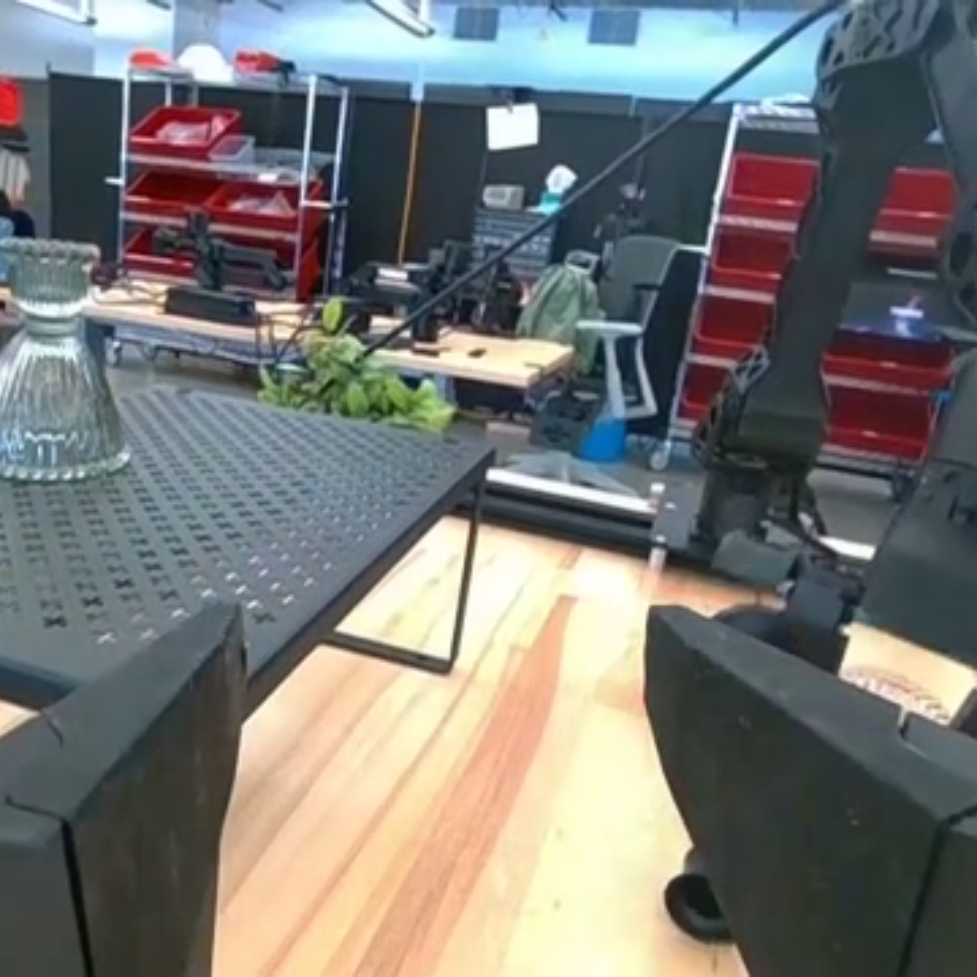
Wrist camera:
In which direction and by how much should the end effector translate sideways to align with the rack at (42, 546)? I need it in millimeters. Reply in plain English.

The sideways correction needed to align the end effector with the rack at (42, 546) is 120 millimeters left.

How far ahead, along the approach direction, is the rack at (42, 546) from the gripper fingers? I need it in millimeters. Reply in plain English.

In the gripper's forward direction, the gap from the tips to the rack at (42, 546) measures 172 millimeters.

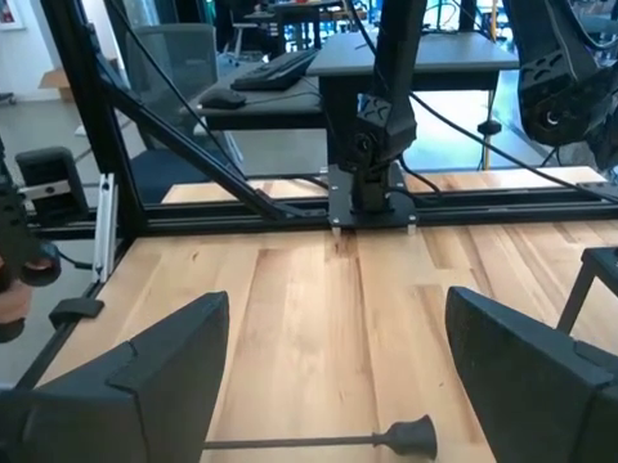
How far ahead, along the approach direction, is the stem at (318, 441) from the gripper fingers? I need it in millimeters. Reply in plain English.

In the gripper's forward direction, the gap from the tips to the stem at (318, 441) measures 164 millimeters.

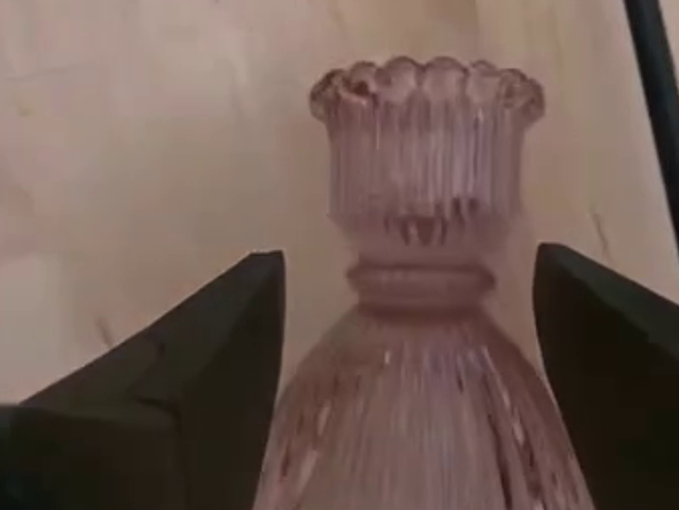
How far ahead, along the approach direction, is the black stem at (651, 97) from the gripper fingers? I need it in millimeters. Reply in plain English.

In the gripper's forward direction, the gap from the tips to the black stem at (651, 97) measures 28 millimeters.

